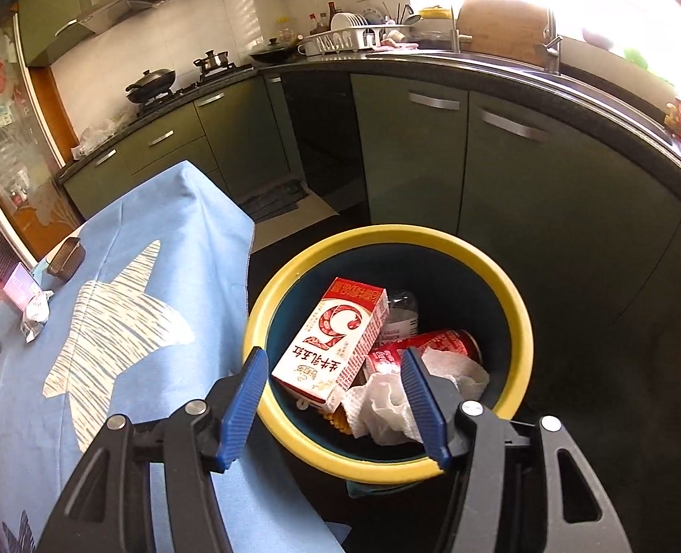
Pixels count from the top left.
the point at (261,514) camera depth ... 136 mm.
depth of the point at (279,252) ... 1304 mm.
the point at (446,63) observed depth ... 392 mm.
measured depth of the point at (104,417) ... 134 mm.
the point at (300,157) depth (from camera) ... 1351 mm.
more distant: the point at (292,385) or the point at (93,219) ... The point at (93,219).
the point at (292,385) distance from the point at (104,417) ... 155 mm.
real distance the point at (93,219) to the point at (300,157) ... 1163 mm.
